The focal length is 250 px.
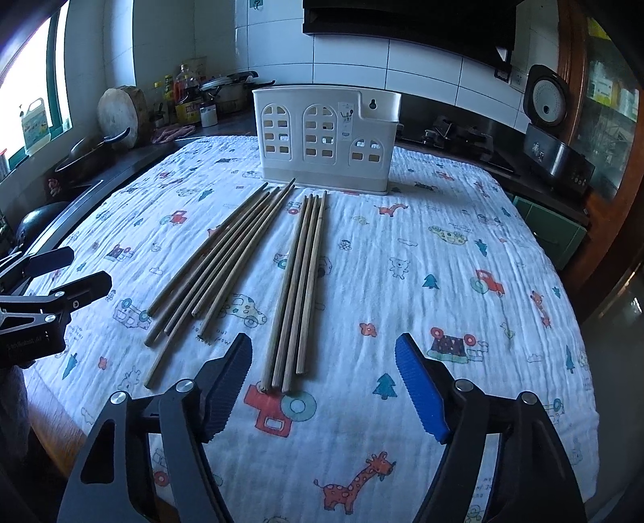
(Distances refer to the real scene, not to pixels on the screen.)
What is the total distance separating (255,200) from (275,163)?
70mm

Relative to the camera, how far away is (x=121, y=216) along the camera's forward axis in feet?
0.96

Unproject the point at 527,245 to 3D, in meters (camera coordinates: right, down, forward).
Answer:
(0.299, -0.041, 0.266)

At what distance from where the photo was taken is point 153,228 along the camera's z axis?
26.9 cm

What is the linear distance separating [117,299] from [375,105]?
39.7cm

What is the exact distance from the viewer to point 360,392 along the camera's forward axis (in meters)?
0.15

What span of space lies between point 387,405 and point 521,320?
0.539ft

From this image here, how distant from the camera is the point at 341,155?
0.974 ft

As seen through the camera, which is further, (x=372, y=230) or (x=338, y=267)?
(x=372, y=230)

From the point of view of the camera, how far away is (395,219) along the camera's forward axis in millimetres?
279

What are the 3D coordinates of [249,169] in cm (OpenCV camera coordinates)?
(-12.3, -18.0, 38.8)

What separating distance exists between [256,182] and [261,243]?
152 mm

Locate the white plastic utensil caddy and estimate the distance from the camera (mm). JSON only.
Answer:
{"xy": [326, 139], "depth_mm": 284}

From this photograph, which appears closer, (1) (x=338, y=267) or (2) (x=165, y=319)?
(2) (x=165, y=319)

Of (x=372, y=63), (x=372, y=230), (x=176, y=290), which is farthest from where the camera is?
(x=372, y=63)

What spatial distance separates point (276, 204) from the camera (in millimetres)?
291

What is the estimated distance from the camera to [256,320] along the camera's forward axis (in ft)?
0.60

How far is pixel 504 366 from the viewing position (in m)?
0.15
